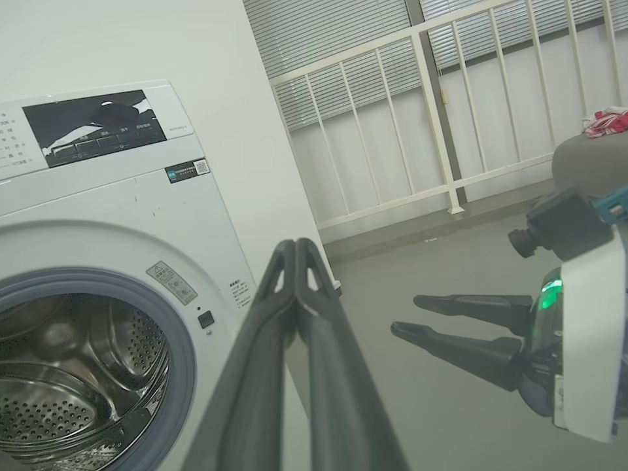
The real-world distance between the spot at pixel x=214, y=349 and the spot at pixel x=426, y=97 is approximately 1.64 meters.
Checking the spot at pixel x=368, y=341 against the spot at pixel x=574, y=34, the farther from the camera turns out to be the spot at pixel x=574, y=34.
Of the spot at pixel x=140, y=442 and the spot at pixel x=500, y=153, the more remote from the camera is the spot at pixel x=500, y=153.
